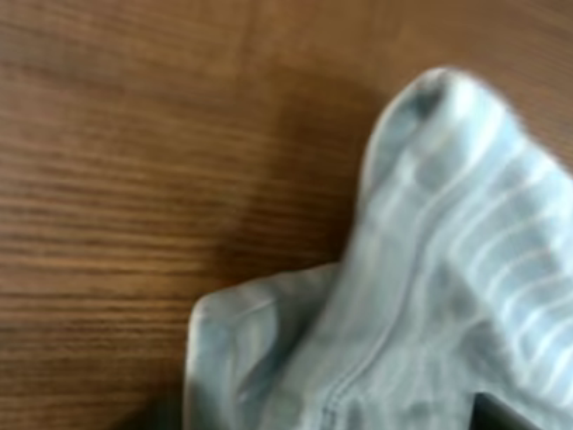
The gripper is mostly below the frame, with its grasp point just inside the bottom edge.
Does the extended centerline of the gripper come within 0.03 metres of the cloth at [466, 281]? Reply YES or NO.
NO
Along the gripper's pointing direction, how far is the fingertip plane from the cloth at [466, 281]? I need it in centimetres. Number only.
5.1
